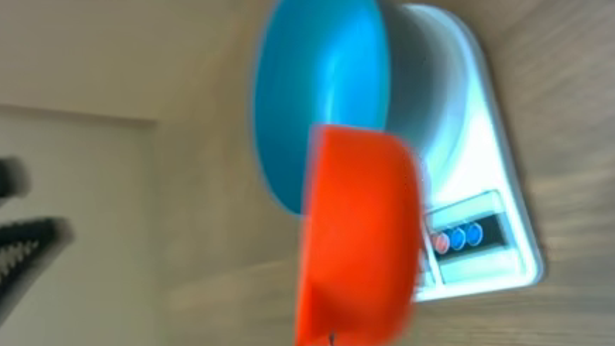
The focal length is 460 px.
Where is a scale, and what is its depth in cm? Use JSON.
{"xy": [483, 254], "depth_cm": 29.6}
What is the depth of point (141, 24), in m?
0.657
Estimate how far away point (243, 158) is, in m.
0.633
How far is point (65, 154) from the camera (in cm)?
90.2
